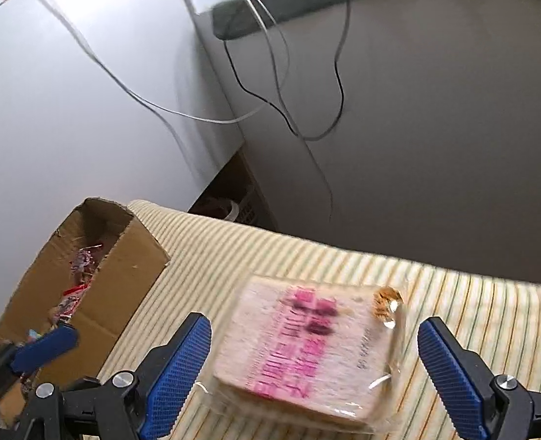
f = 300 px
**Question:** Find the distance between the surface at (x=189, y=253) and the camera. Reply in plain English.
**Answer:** The camera is separated from the surface at (x=189, y=253) by 29.1 cm.

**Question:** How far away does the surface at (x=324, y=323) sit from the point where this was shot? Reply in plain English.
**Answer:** In camera coordinates, the surface at (x=324, y=323) has a depth of 16.0 cm.

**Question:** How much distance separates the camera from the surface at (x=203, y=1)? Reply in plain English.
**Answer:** From the viewpoint of this photo, the surface at (x=203, y=1) is 47.7 cm away.

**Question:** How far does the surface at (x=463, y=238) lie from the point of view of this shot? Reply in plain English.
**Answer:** From the viewpoint of this photo, the surface at (x=463, y=238) is 54.3 cm away.

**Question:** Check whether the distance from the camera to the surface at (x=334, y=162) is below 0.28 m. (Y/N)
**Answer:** N

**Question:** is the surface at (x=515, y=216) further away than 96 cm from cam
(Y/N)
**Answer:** N

